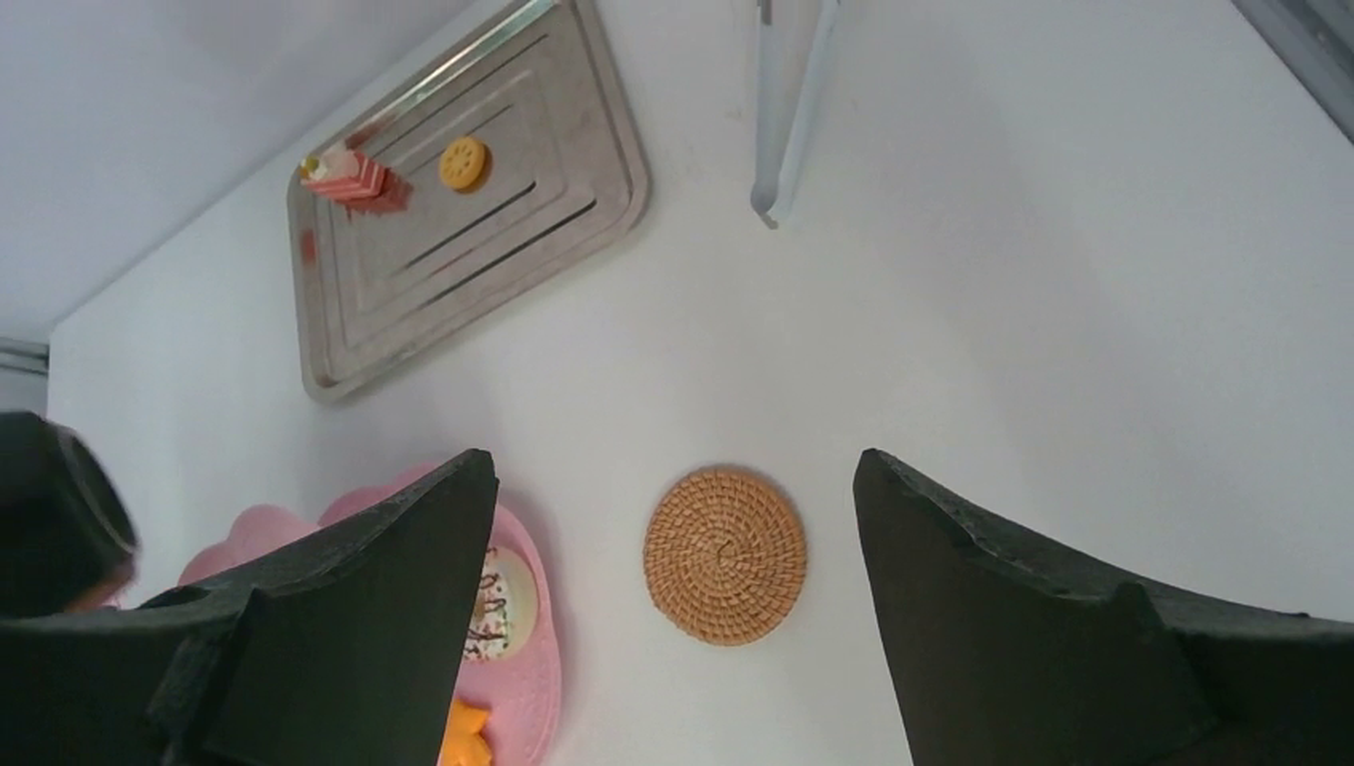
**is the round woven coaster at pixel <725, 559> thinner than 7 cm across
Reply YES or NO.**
NO.

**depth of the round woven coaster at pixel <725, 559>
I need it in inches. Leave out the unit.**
15.4

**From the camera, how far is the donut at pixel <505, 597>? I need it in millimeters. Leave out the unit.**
409

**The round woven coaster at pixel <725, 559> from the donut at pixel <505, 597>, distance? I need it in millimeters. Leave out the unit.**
134

